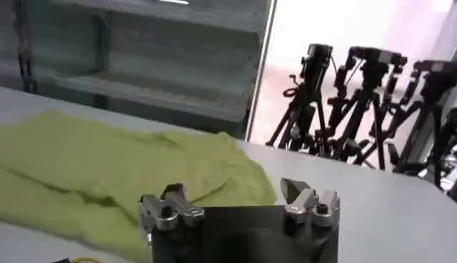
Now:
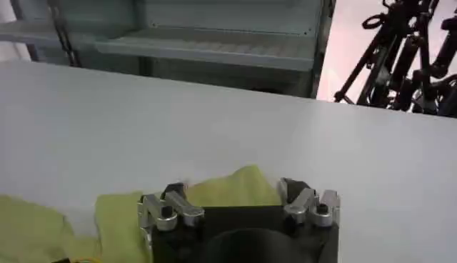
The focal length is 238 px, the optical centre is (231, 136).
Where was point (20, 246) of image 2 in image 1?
[34, 196]
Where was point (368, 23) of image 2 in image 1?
[287, 93]
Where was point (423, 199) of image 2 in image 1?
[273, 188]
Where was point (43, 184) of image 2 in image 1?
[40, 169]
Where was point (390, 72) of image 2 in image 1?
[300, 129]
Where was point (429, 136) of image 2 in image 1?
[292, 162]
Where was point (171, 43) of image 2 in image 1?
[129, 87]
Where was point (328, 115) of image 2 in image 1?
[237, 147]
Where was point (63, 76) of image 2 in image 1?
[37, 102]
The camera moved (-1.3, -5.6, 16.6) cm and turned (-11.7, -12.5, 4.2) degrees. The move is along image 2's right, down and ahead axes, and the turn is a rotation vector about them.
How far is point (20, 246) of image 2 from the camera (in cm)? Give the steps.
Match in image 1: (34, 196)
Lens distortion: small
Without the rotation = (34, 196) rotated by (11.7, 12.5, -4.2) degrees = (116, 152)
Shift in x = 116 - 20 = 96 px
Pixels from centre = 116 - 231 = -115 px
Depth = (focal length * move right - pixels from centre * move ahead) / shift = (238 * (-1.3) - (-115) * 16.6) / 96 = (-309.4 - (-1909)) / 96 = 1599.6 / 96 = 16.7 cm
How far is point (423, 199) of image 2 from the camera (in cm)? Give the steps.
Match in image 1: (273, 188)
Lens distortion: small
Without the rotation = (273, 188) rotated by (11.7, 12.5, -4.2) degrees = (330, 135)
Shift in x = 330 - 423 = -93 px
Pixels from centre = 330 - 231 = 99 px
Depth = (focal length * move right - pixels from centre * move ahead) / shift = (238 * (-1.3) - 99 * 16.6) / (-93) = (-309.4 - 1643.4) / (-93) = -1952.8 / (-93) = 21.0 cm
